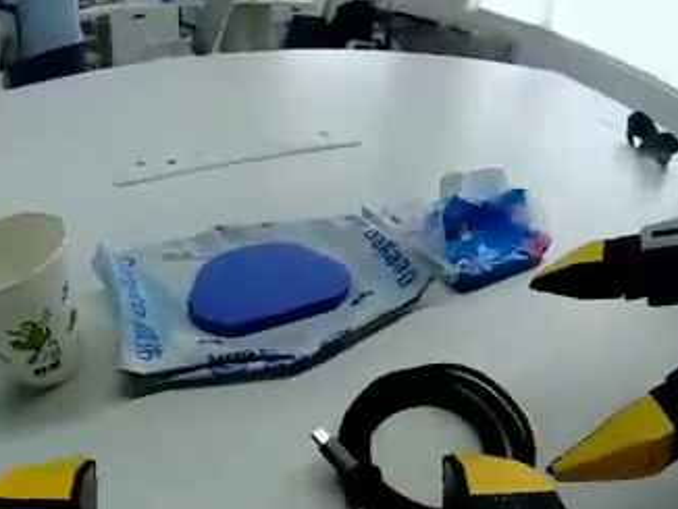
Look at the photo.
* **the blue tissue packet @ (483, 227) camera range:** 38 cm
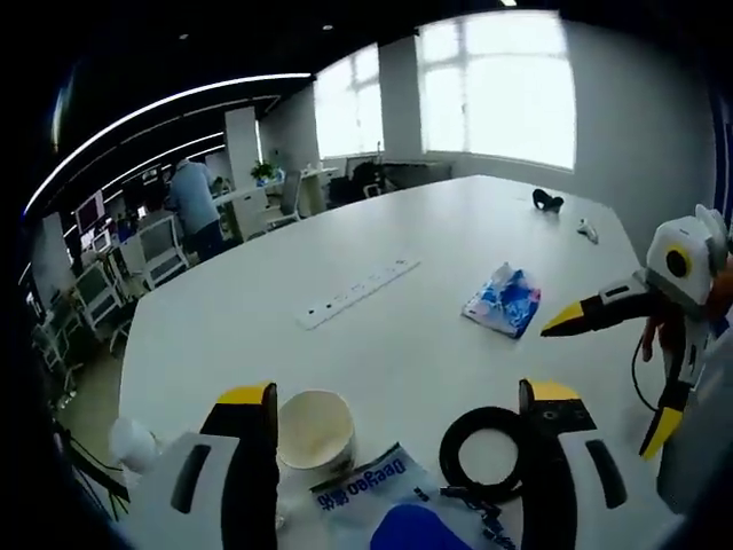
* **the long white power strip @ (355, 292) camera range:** 45 cm
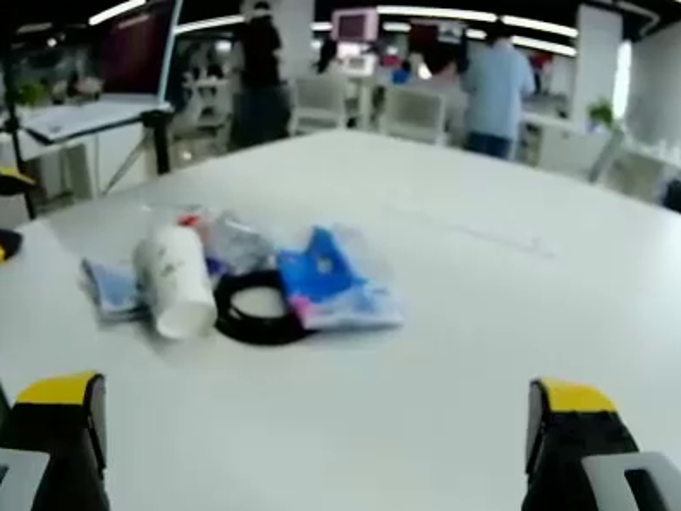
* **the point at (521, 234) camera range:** 55 cm
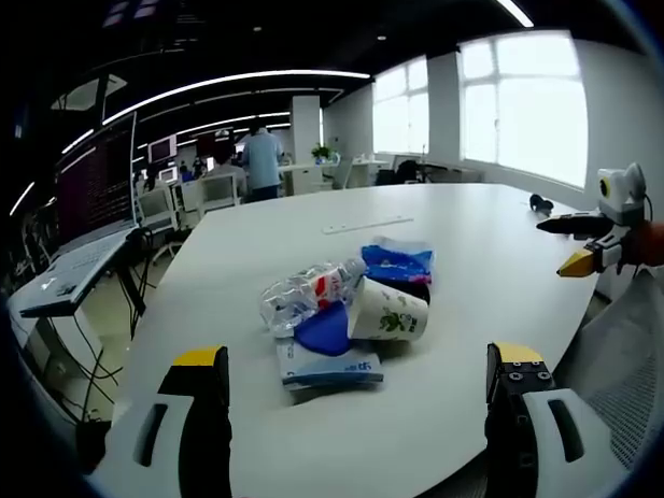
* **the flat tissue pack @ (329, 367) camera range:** 22 cm
